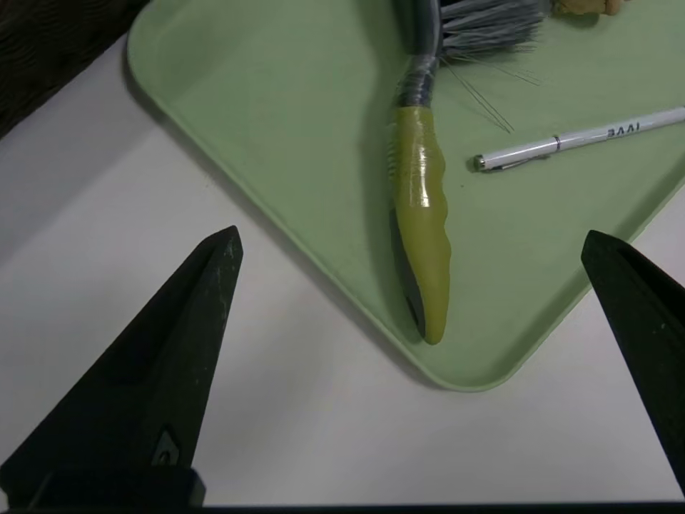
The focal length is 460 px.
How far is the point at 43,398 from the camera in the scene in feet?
0.78

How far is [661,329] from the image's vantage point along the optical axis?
84mm

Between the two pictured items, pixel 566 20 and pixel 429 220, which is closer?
pixel 429 220

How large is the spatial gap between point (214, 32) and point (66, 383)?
0.20m

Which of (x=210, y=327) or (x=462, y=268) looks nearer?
(x=210, y=327)

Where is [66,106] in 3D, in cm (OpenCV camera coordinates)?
(-14.4, -7.9, 25.2)

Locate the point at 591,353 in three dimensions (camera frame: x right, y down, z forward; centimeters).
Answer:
(13.7, 5.3, 24.3)

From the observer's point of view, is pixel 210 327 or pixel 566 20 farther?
pixel 566 20

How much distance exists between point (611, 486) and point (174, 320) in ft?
0.84

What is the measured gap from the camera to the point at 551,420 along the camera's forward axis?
23.9 cm

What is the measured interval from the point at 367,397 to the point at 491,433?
0.07 m

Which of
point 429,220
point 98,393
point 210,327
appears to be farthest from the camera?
point 429,220

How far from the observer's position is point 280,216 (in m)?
0.24

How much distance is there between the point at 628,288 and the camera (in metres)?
0.10

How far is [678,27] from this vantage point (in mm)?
260

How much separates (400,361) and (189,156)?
0.16 metres

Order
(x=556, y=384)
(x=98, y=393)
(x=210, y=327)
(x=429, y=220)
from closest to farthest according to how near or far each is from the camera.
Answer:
(x=98, y=393) → (x=210, y=327) → (x=429, y=220) → (x=556, y=384)

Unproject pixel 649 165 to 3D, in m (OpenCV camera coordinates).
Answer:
(0.177, -0.053, 0.251)

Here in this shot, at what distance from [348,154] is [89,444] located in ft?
0.67

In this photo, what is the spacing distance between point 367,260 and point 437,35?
0.12 meters

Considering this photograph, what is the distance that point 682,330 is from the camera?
80 millimetres

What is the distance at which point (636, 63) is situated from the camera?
257 millimetres

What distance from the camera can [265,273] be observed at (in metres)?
0.24
